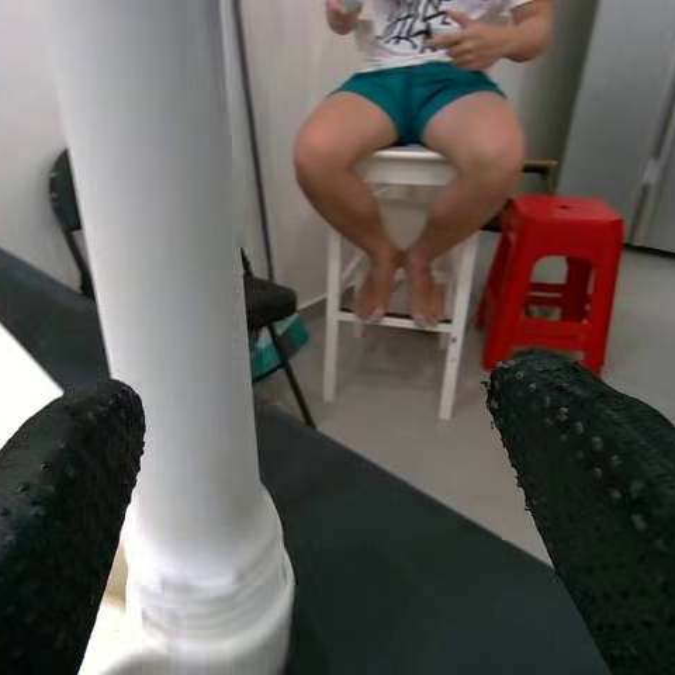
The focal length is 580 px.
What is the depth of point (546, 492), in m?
0.084
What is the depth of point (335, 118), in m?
1.052
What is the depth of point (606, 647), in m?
0.072
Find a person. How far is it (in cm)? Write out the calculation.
Location: (423, 100)
Endpoints: (303, 126), (520, 174)
Size in the image = √((520 - 303)² + (174 - 126)²) = 222 px
Physical size ≈ 40.2 cm
Distance from the camera = focal length × physical size / size in the image = 580 × 40.2 / 222 = 105.0 cm
